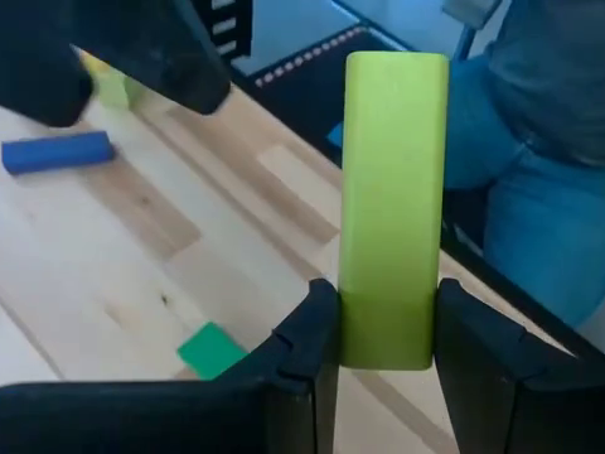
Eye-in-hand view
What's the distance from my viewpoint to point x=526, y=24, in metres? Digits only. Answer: 0.683
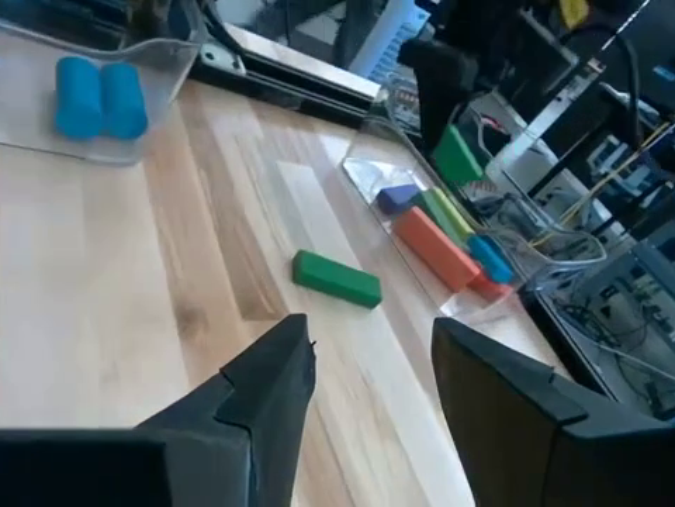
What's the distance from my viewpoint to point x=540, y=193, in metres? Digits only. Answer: 3.617
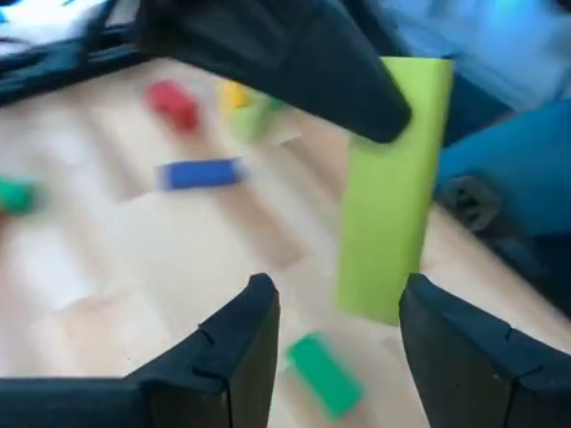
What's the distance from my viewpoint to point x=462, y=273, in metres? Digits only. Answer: 0.376
